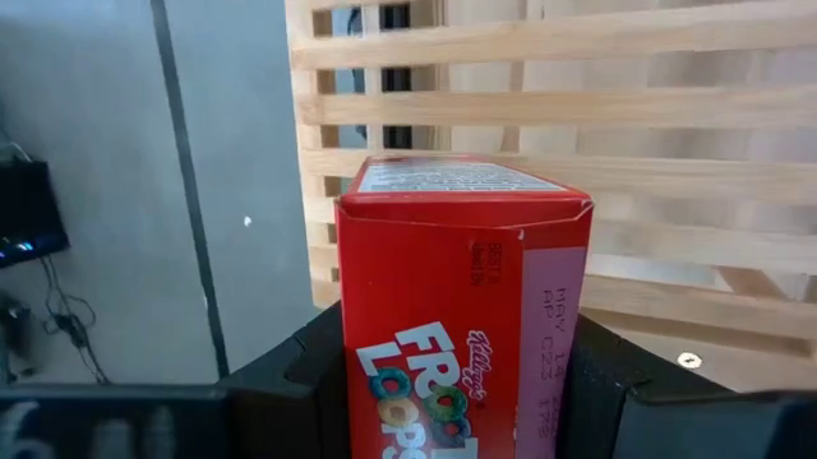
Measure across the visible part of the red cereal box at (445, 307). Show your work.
Real size ~ 3.9 cm
Opposite edges: (341, 307), (577, 307)
Size in pixels = 577 - 341 = 236 px
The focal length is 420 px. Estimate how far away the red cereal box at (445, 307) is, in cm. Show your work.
Depth = focal length * real size / size in pixels = 420 * 3.9 / 236 = 6.9 cm
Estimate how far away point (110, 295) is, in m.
2.175
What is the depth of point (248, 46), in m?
1.379
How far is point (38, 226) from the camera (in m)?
2.055
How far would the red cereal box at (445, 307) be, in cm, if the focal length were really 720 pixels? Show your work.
Depth = focal length * real size / size in pixels = 720 * 3.9 / 236 = 11.9 cm
